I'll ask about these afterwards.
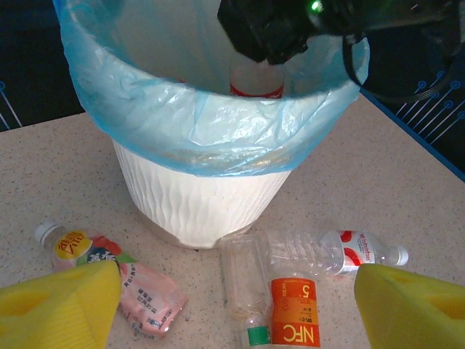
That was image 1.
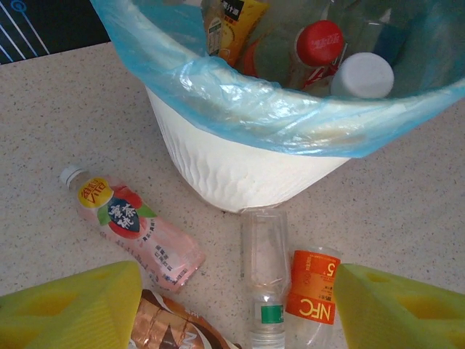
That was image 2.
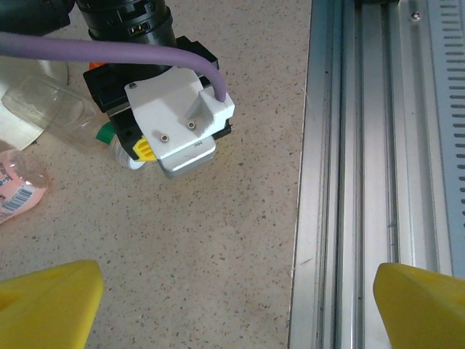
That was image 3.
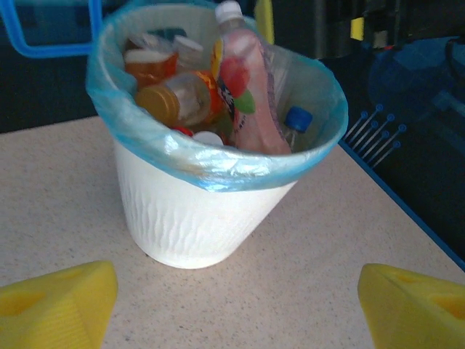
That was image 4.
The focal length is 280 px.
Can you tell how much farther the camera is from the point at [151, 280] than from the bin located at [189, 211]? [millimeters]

139

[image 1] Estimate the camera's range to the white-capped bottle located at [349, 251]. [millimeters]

396

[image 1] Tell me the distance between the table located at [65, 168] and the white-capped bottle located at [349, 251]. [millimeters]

461

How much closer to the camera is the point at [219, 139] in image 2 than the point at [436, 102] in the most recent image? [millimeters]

414

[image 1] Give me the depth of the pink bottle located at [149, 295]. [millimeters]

320

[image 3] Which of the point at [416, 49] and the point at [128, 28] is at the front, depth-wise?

point at [128, 28]

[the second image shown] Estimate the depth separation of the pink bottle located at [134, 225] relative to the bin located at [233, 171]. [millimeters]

91

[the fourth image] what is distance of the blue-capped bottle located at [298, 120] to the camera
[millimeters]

331

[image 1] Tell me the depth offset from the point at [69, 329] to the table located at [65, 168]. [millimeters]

397

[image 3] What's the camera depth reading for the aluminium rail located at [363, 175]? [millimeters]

279

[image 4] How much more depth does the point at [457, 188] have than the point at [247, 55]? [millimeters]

324

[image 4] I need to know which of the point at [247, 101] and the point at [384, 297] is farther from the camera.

point at [247, 101]

